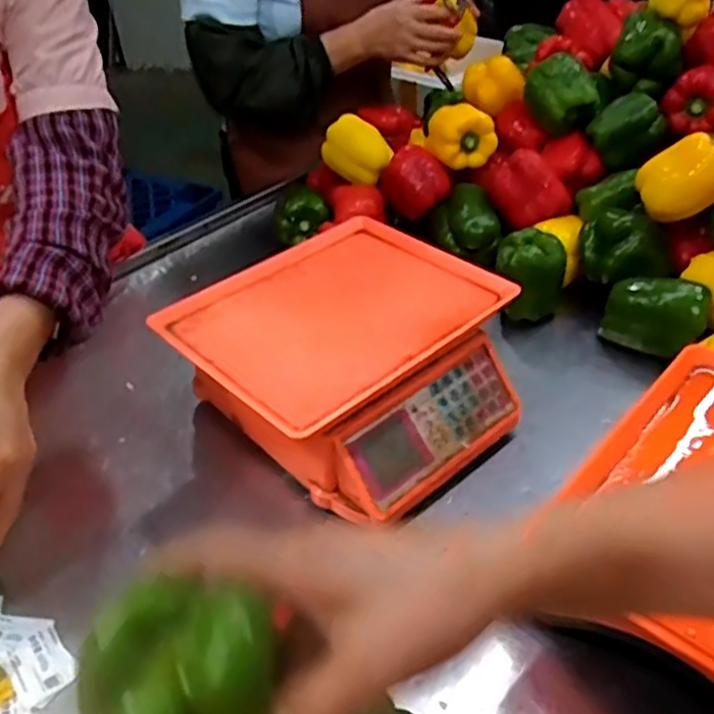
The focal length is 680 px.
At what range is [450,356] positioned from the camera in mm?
659

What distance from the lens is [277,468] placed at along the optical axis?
2.212 feet

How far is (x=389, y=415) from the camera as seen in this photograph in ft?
2.017

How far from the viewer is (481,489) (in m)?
0.657

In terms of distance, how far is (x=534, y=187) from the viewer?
860 mm

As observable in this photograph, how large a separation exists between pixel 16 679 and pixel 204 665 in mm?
377

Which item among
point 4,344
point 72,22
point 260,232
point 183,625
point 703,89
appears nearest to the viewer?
point 183,625

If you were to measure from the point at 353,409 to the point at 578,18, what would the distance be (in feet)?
2.681

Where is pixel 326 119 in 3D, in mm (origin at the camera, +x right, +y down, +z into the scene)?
(-48, -378, 1091)

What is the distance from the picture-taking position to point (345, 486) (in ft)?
1.974

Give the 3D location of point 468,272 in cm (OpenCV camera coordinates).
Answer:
(11.6, -8.8, 71.1)

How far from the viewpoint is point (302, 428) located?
55.5 centimetres

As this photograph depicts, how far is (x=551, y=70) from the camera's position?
2.876 ft

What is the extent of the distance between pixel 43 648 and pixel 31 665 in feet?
0.048

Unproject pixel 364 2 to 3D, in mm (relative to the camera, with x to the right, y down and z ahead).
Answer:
(12, -551, 1064)

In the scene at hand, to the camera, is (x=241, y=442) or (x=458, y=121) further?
(x=458, y=121)

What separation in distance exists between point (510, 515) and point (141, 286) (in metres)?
0.584

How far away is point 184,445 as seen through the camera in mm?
710

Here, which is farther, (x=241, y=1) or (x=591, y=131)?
(x=241, y=1)

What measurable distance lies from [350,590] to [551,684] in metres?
0.319

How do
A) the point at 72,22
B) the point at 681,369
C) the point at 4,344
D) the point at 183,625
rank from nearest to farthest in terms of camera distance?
the point at 183,625
the point at 4,344
the point at 681,369
the point at 72,22

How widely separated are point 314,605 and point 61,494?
0.532m

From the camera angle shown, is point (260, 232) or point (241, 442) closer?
point (241, 442)
